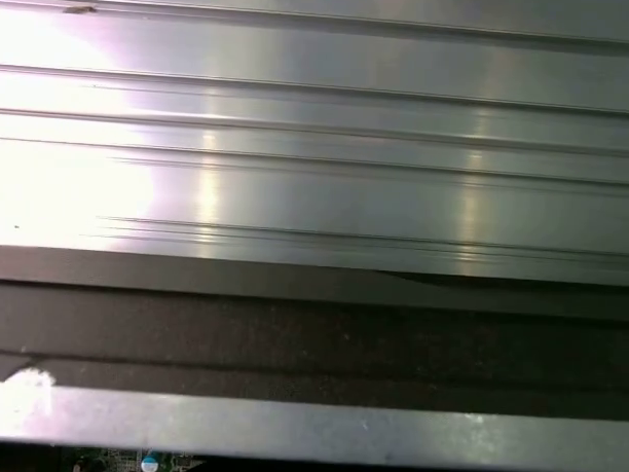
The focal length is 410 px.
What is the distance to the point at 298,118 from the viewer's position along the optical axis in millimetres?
228

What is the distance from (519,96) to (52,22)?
10.39 inches

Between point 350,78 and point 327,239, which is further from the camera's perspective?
point 327,239

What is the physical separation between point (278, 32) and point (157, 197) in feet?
0.386

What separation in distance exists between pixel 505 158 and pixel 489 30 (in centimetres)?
7.1

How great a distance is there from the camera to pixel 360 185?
0.240 metres

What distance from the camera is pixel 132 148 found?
23.5cm

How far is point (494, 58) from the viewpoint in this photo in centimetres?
22.7

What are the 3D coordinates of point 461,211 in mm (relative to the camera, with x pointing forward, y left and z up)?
(242, -88, 15)

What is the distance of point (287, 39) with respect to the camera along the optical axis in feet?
0.743

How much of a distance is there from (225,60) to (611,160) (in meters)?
0.227

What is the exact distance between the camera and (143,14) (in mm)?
226

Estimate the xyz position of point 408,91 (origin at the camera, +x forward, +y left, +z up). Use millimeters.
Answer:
(227, -52, 81)

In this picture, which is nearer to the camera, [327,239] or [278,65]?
[278,65]

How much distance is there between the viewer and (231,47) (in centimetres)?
22.7

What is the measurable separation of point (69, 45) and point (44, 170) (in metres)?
0.071

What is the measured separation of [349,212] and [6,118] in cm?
20.1

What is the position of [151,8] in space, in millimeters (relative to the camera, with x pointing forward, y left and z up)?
(227, 91, 127)

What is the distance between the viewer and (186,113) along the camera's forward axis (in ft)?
0.750

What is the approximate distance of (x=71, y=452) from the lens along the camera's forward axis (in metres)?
0.191
